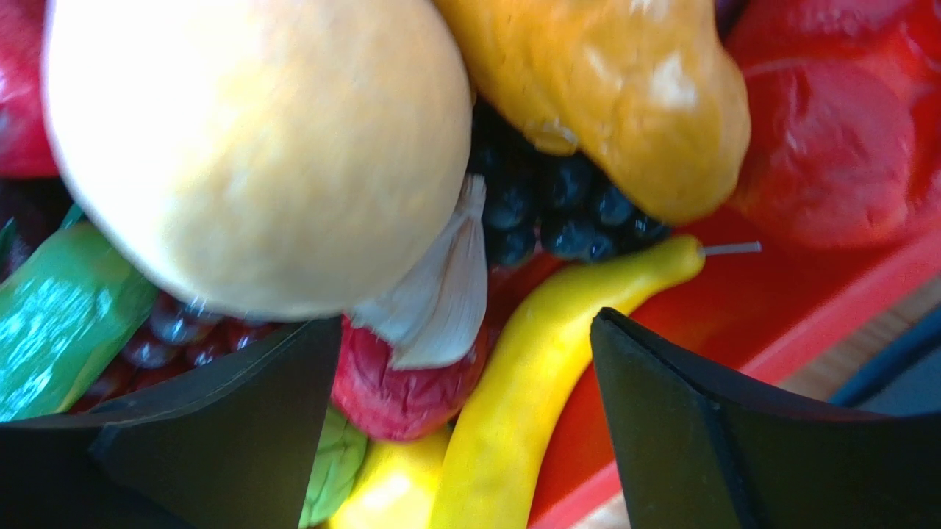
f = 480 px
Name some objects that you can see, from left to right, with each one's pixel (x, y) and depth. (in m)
green plastic pepper: [69, 310], 0.115 m
red round fruit: [116, 378], 0.164 m
red round fruit: [144, 350], 0.162 m
dark red grape bunch: [177, 337], 0.148 m
red round fruit: [215, 345], 0.171 m
round beige fruit: [276, 159], 0.066 m
green plastic pepper: [340, 452], 0.184 m
red round fruit: [384, 402], 0.164 m
yellow plastic fruit: [395, 486], 0.196 m
yellow chili pepper: [498, 445], 0.172 m
dark red grape bunch: [566, 206], 0.141 m
orange-yellow plastic vegetable: [650, 91], 0.071 m
red plastic bin: [765, 315], 0.135 m
red tomato: [845, 95], 0.084 m

